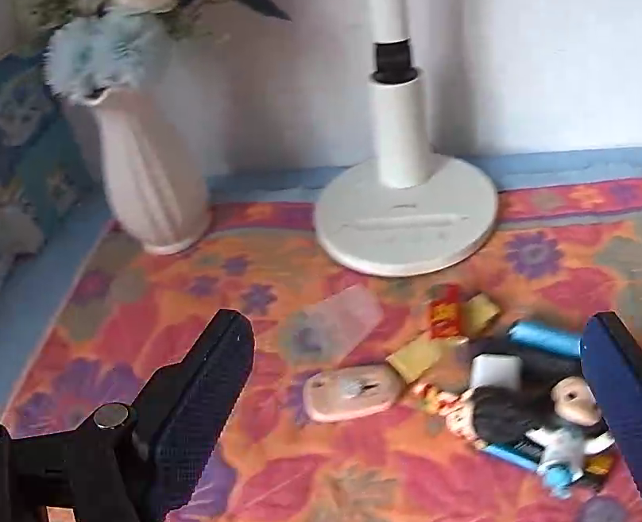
[request] Which is further off, the point at (94, 107) or the point at (139, 272)?
[reply] the point at (139, 272)
[request] How far is the point at (357, 364) away from the point at (339, 442)?
[reply] 5.8 centimetres
[request] camera to the point at (357, 364) distance pls
[reply] 31.7 centimetres
[request] Please report the distance between the lens and the point at (339, 442).
[reply] 27.7 centimetres
[request] whats closer to the camera the point at (148, 282) or the point at (258, 113)
[reply] the point at (148, 282)
[request] At what distance from the camera does the point at (485, 245) appear?
[reply] 37.3 centimetres
